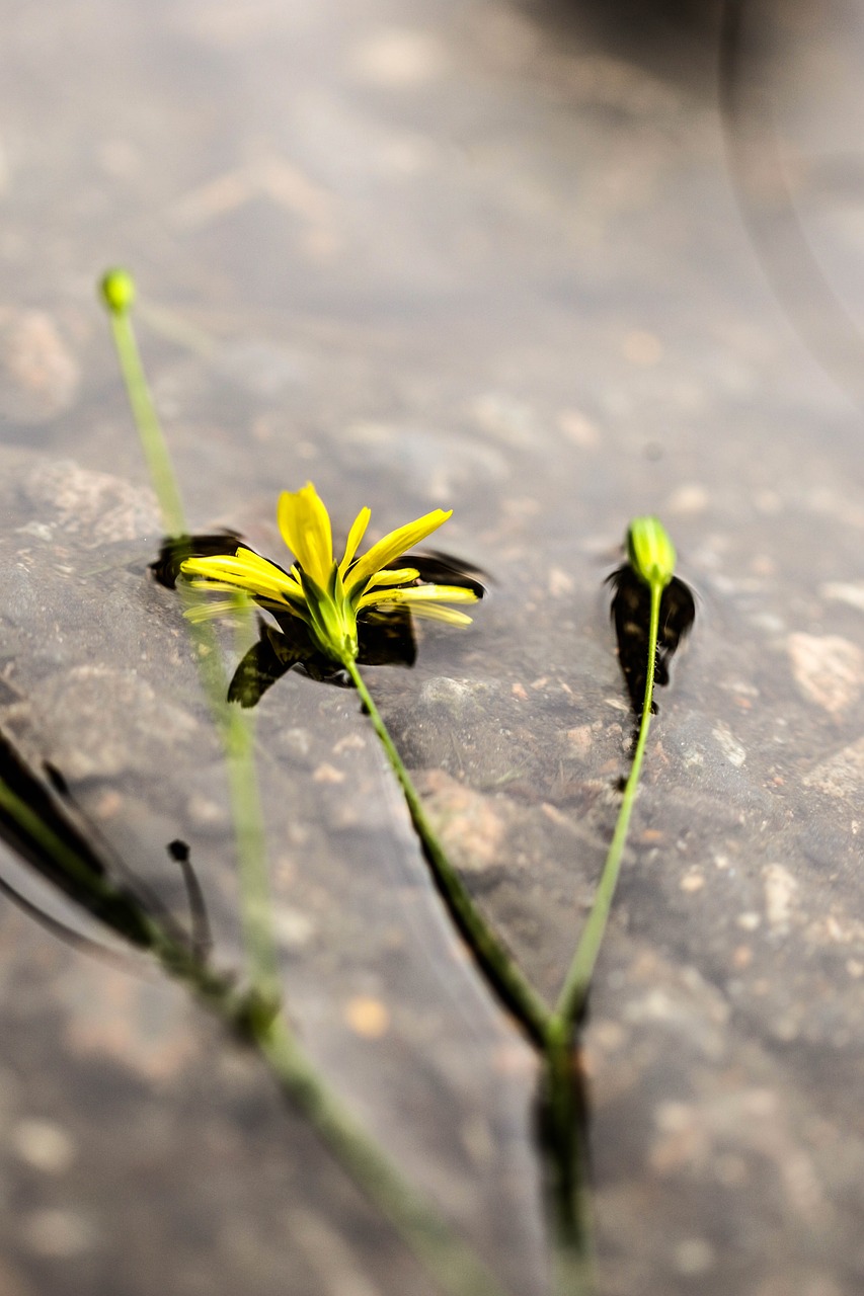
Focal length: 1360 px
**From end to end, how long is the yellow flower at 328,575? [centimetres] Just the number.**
2.0

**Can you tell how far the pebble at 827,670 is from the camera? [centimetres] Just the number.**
11.2

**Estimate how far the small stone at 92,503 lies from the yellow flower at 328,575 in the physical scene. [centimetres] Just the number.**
2.7

